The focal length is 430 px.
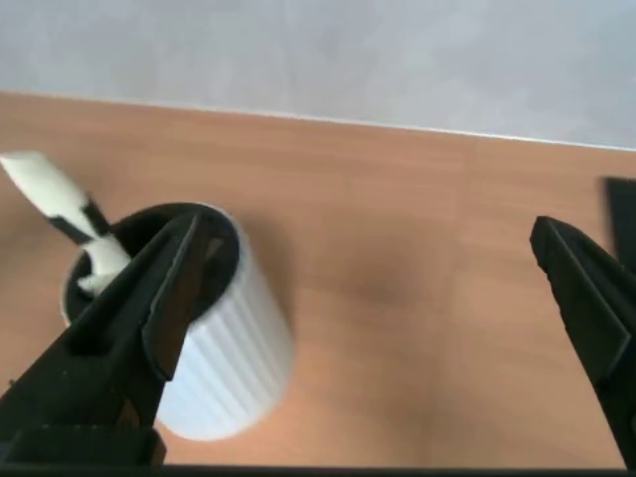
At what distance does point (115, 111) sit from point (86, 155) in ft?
0.45

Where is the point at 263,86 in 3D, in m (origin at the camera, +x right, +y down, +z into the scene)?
(-0.097, -0.272, 0.780)

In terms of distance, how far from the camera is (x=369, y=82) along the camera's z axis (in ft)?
2.32

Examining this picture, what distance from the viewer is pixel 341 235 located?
640 mm

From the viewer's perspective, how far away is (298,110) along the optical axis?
793 mm

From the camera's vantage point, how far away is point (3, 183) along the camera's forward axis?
0.82m

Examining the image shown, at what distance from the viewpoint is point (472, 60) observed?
0.63m

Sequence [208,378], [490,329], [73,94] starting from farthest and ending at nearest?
1. [73,94]
2. [490,329]
3. [208,378]

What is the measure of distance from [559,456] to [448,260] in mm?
262

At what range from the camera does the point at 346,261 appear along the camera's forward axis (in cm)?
60.7

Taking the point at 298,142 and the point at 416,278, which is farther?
the point at 298,142

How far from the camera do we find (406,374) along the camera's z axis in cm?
49.0

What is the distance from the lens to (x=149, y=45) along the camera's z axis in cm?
79.0

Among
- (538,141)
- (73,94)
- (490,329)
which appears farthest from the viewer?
(73,94)

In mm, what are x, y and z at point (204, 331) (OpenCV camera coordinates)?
(-83, 69, 326)

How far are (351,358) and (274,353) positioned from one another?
110mm

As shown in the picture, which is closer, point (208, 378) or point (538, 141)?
point (208, 378)

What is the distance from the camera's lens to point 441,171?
2.320 ft

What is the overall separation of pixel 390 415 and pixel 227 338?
0.22m

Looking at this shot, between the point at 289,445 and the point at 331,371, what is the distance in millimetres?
91

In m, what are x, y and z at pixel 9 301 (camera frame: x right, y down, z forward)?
(-0.437, 0.090, 0.636)

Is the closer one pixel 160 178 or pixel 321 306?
pixel 321 306

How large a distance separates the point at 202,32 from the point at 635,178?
73.2 cm
